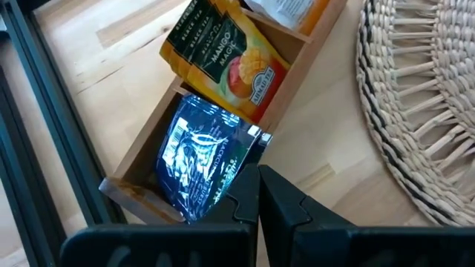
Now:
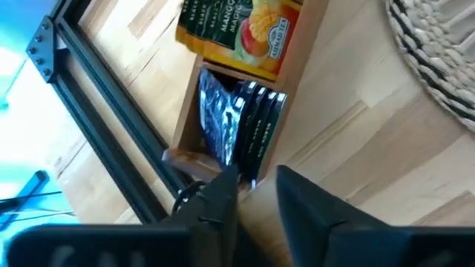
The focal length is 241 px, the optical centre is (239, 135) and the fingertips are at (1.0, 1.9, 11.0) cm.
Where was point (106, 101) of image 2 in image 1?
[39, 104]
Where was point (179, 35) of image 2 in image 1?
[164, 51]
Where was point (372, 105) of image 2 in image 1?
[338, 171]
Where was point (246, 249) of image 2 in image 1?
out of view
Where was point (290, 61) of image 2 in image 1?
[275, 110]
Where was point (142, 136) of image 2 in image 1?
[76, 157]
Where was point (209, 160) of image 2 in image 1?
[159, 201]
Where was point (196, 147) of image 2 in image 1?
[144, 182]
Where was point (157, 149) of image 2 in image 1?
[91, 176]
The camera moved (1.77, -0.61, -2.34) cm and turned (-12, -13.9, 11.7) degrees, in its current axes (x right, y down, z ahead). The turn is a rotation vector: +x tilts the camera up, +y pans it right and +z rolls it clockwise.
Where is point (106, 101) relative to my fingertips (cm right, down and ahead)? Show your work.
In image 1: (39, 104)
Lens distortion: small, but there's too little parallax to triangulate reliably
Depth: about 27.2 cm
Right of the camera = (x - centre x) * depth / focal length = (106 - 239) * 27.2 / 241 = -15.0 cm
Down from the camera = (y - centre y) * depth / focal length = (101 - 135) * 27.2 / 241 = -3.8 cm
From the fingertips = (right, down, depth) - fingertips = (-15.0, -3.8, 27.2) - (1.0, 1.9, 11.0) = (-16.0, -5.7, 16.2) cm
Would the fingertips close on that exact spot? no
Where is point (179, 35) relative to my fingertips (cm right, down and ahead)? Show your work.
In image 1: (164, 51)
Lens distortion: small
Without the rotation = (164, 51) rotated by (12, 13.9, -11.7) degrees = (200, 8)
Disparity in y = 8 - 35 = -27 px
Pixels from centre = 8 - 135 = -127 px
Depth = (focal length * move down - pixels from centre * move ahead) / disparity = (241 * (-0.61) - (-127) * (-2.34)) / (-27) = (-147.01 - 297.18) / (-27) = -444.19 / (-27) = 16.5 cm
Right of the camera = (x - centre x) * depth / focal length = (179 - 239) * 16.5 / 241 = -4.1 cm
Down from the camera = (y - centre y) * depth / focal length = (35 - 135) * 16.5 / 241 = -6.8 cm
From the fingertips = (right, down, depth) - fingertips = (-4.1, -6.8, 16.5) - (1.0, 1.9, 11.0) = (-5.1, -8.7, 5.5) cm
Would the fingertips close on that exact spot? no
